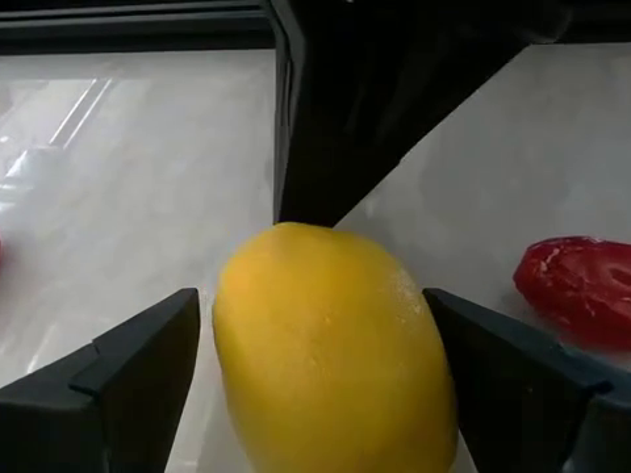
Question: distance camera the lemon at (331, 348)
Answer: 3.2 in

